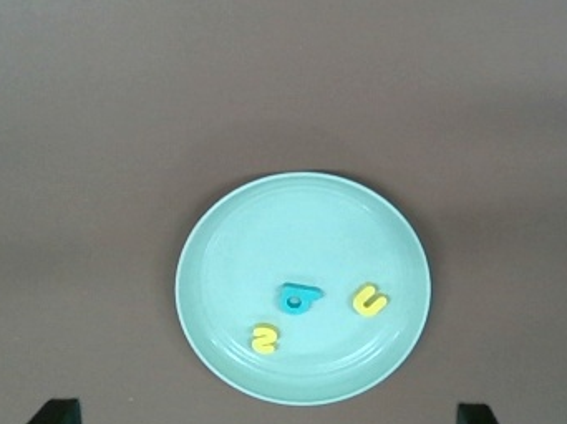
Please work out how wide the blue plate is. Tell me briefly.
Roughly 197 millimetres.
